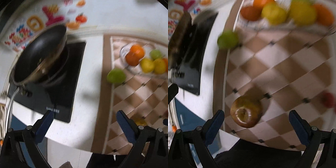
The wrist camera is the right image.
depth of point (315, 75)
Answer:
The depth is 13.8 cm.
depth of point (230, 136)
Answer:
The depth is 117.1 cm.
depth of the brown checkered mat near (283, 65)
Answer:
The depth is 16.8 cm.
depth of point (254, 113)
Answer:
The depth is 14.0 cm.
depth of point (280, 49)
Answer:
The depth is 17.1 cm.
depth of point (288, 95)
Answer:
The depth is 16.2 cm.
